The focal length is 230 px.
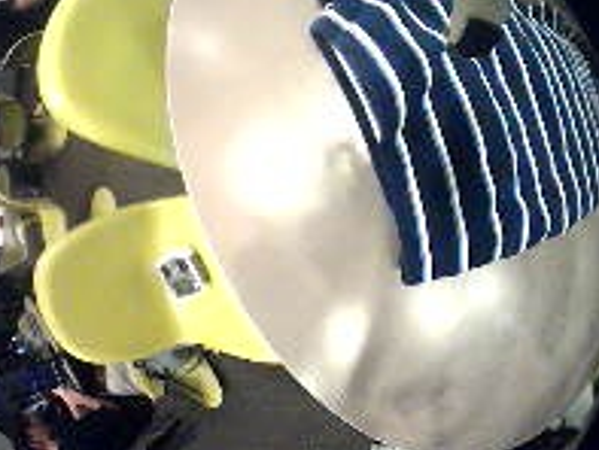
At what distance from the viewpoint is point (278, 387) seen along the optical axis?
3.843ft

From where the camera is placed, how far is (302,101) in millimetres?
168

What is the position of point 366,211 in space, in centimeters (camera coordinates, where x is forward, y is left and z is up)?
(17.2, -5.0, 1.0)

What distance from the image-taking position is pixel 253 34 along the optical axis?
16.3cm

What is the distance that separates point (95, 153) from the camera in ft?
4.192

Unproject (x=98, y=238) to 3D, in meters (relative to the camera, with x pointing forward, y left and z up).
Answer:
(0.437, 0.511, -0.034)

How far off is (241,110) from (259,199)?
79mm

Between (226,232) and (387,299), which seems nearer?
(387,299)

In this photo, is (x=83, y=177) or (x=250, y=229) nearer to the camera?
(x=250, y=229)

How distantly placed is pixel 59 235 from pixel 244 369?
4.698ft

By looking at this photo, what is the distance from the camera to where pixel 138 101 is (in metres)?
0.277

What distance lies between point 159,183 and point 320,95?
1321 mm

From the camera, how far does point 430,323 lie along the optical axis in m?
0.172

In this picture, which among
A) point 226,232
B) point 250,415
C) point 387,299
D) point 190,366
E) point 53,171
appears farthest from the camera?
point 53,171

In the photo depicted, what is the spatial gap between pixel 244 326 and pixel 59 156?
2660 mm

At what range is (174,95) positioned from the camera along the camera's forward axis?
7.52 inches

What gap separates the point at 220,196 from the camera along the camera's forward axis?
200 mm

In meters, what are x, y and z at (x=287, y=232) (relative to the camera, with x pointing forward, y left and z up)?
(0.190, 0.010, -0.006)

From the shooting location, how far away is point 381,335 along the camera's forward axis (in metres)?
0.184

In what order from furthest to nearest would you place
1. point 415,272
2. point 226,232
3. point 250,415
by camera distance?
point 250,415 > point 226,232 > point 415,272

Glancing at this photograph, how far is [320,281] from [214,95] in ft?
0.623

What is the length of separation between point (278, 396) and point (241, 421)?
499mm

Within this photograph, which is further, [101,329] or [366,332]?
[101,329]
